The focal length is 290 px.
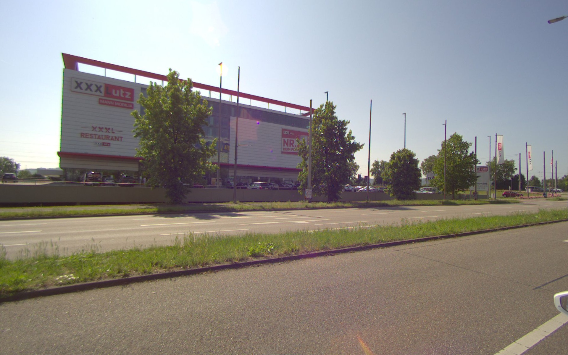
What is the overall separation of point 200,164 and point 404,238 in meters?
20.0

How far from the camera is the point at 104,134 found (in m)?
69.3

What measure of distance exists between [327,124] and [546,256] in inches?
947

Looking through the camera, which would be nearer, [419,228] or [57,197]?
[419,228]

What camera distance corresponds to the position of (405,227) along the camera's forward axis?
8.70 metres

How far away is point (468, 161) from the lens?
43.3m

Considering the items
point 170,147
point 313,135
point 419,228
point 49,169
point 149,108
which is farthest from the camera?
point 49,169

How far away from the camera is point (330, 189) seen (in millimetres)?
31910

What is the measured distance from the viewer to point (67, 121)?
65.4 meters

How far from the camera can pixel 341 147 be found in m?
31.7

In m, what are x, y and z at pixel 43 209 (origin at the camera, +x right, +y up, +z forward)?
(-12.06, -1.45, 14.50)

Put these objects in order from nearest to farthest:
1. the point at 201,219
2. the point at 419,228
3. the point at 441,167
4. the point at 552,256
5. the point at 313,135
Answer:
the point at 552,256, the point at 419,228, the point at 201,219, the point at 313,135, the point at 441,167

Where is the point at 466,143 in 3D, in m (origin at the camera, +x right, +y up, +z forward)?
(28.05, 5.37, 45.37)

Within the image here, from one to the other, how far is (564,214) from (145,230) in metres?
18.5

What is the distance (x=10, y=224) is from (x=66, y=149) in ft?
222

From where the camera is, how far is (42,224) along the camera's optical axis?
11.0 meters

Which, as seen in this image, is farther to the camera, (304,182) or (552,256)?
(304,182)

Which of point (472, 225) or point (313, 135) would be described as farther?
point (313, 135)

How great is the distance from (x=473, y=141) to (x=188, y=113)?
145 ft

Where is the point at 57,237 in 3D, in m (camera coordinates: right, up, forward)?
(-6.27, -1.51, 7.98)

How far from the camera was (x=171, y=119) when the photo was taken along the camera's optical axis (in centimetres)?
2155

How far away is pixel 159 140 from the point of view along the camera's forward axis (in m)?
20.2

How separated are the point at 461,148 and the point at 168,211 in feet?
143
